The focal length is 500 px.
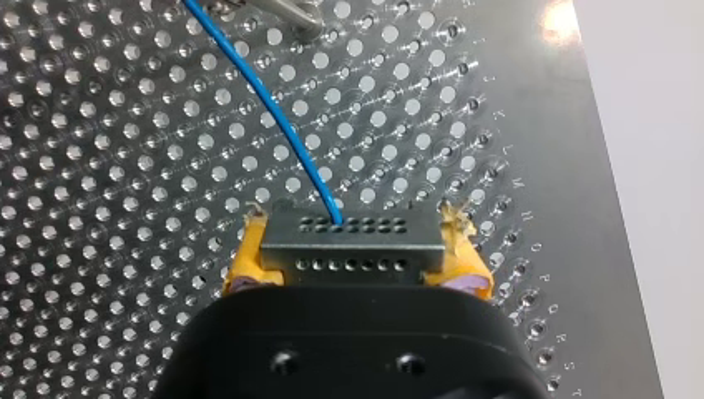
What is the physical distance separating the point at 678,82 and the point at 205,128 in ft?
0.859

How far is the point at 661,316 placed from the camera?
0.984ft

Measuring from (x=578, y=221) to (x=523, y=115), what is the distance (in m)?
0.070

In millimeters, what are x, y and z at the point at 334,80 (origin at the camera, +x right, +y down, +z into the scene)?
(-9, -69, 277)

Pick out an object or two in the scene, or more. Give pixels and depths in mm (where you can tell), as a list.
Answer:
- perforated table (100, 216): 313 mm
- grey connector (349, 250)
- blue cable (266, 100)

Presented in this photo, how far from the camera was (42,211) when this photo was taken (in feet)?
1.035

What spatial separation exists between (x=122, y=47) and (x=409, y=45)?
0.162m

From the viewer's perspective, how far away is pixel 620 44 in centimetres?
26.4

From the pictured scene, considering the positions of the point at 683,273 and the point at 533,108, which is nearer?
the point at 533,108

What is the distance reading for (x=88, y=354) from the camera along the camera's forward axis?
0.341 meters

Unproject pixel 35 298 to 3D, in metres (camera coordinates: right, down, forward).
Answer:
(-0.210, 0.062, 0.333)

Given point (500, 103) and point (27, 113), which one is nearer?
point (500, 103)

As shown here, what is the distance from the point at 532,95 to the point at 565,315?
13.3 cm

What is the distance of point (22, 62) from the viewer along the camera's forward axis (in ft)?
0.955

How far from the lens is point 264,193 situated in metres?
0.299

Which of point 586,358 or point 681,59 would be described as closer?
point 681,59

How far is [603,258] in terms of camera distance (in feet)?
0.949

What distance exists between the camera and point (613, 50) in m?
0.264
